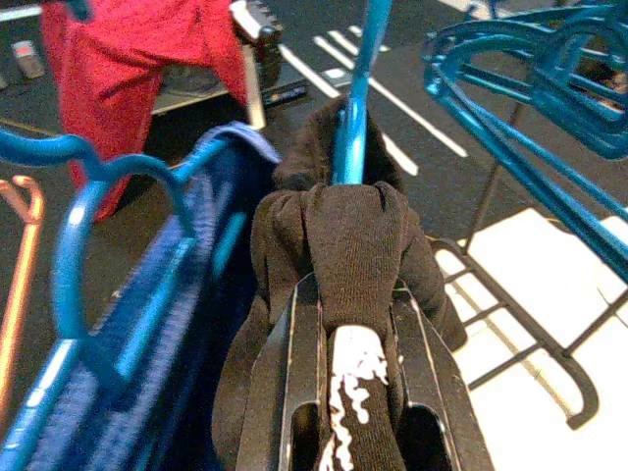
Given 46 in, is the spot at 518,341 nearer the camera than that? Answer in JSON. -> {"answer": true}
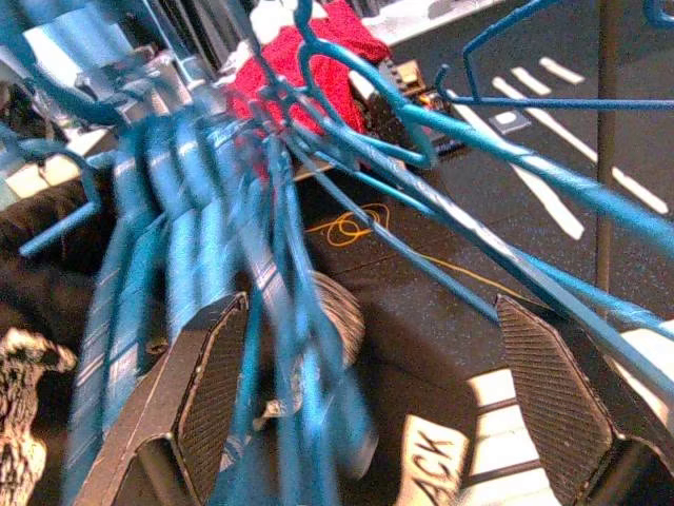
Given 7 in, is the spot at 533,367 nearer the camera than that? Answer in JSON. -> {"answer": true}
